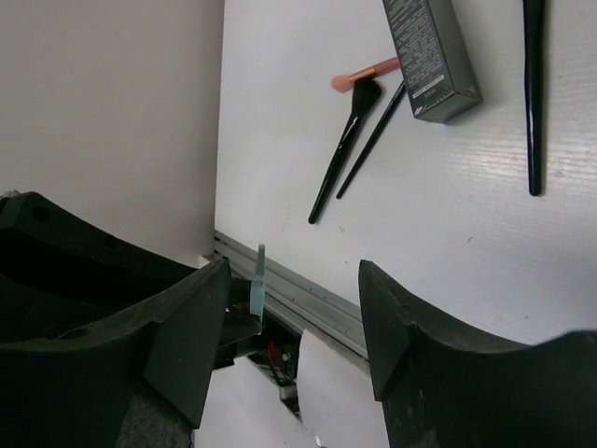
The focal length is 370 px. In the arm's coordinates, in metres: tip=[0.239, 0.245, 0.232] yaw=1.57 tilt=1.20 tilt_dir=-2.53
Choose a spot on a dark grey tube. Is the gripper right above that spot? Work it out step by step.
Dark grey tube: pixel (429, 56)
Where the gripper would land: (539, 246)
Gap right in the picture ≈ -0.061 m
Gap up in the picture ≈ 0.150 m
Picture right, in the arm's axes = (cos(yaw), sin(yaw)) = (cos(1.57), sin(1.57)) = (0.001, 1.000)
Picture up, in the arm's axes = (-sin(yaw), cos(yaw)) = (-1.000, 0.001)
Move = gap right * picture right + gap up * picture up = -0.061 * (0.001, 1.000) + 0.150 * (-1.000, 0.001) = (-0.150, -0.061) m
Target = tip + move = (0.239, 0.245) + (-0.150, -0.061) = (0.089, 0.184) m
Length of the move = sqrt((-0.150)^2 + (-0.061)^2) = 0.162 m
Lined up (within 0.02 m)? 0.162 >= 0.02, so no
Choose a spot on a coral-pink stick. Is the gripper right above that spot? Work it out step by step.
Coral-pink stick: pixel (384, 67)
Where the gripper would land: (539, 246)
Gap right in the picture ≈ -0.141 m
Gap up in the picture ≈ 0.175 m
Picture right, in the arm's axes = (cos(yaw), sin(yaw)) = (cos(1.57), sin(1.57)) = (0.001, 1.000)
Picture up, in the arm's axes = (-sin(yaw), cos(yaw)) = (-1.000, 0.001)
Move = gap right * picture right + gap up * picture up = -0.141 * (0.001, 1.000) + 0.175 * (-1.000, 0.001) = (-0.175, -0.141) m
Target = tip + move = (0.239, 0.245) + (-0.175, -0.141) = (0.064, 0.104) m
Length of the move = sqrt((-0.175)^2 + (-0.141)^2) = 0.225 m
Lined up (within 0.02 m)? 0.225 >= 0.02, so no
